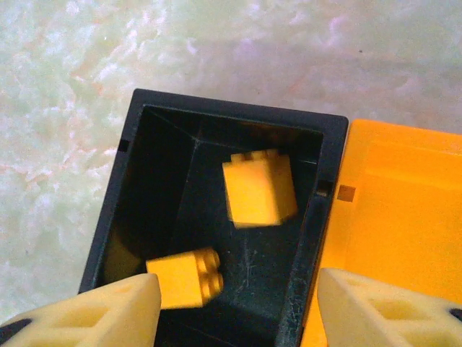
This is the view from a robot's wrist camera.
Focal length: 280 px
Q: A puck slides from the black container at pixel (116,210) horizontally toward the left border of the image. Will it go over the image's central vertical line?
A: no
Q: To fix the centring error on the black container at pixel (116,210), should the camera be rotated left or right?
A: left
